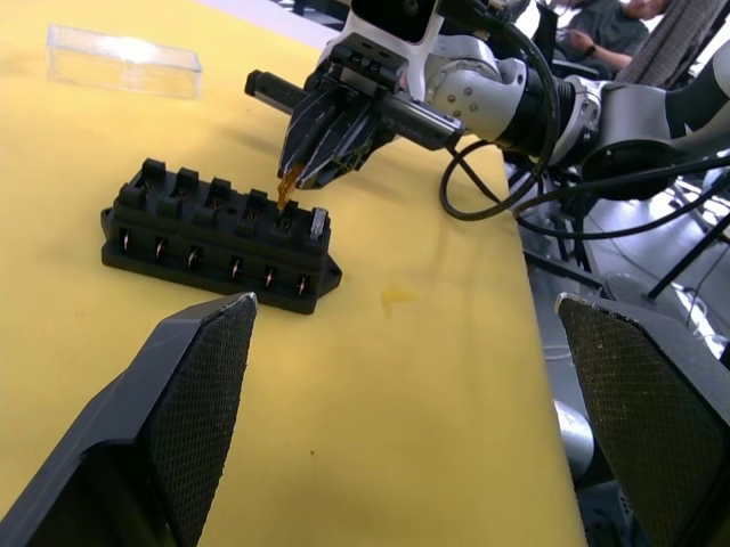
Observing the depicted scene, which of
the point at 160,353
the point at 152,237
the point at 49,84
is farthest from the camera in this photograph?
the point at 49,84

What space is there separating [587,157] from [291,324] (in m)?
0.262

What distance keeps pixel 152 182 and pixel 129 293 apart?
51 millimetres

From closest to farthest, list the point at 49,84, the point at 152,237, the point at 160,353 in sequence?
the point at 160,353 < the point at 152,237 < the point at 49,84

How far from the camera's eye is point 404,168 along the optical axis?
363 mm

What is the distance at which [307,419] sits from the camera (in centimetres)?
17.0

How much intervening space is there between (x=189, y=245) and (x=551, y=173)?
0.294m

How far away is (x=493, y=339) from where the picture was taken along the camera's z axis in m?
0.240

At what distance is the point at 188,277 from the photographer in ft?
0.654

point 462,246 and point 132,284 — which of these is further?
point 462,246

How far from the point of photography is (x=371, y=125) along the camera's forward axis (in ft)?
0.770

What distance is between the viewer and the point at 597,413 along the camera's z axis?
0.282 ft

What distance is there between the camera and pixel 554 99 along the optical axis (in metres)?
0.270

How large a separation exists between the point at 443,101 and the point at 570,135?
0.317ft

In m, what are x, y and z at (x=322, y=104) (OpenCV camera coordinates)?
(-0.021, -0.085, 0.227)

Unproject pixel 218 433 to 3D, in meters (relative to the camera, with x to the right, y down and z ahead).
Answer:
(-0.026, 0.029, 0.079)

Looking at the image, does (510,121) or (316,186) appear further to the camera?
(510,121)

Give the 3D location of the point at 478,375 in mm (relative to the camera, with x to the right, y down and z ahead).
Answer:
(55, 50, 216)

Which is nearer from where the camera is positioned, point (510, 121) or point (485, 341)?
point (485, 341)

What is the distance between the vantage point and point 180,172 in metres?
0.201

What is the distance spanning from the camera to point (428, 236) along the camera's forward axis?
11.67 inches

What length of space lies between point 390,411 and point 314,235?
83 mm

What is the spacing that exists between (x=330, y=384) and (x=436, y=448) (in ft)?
0.162
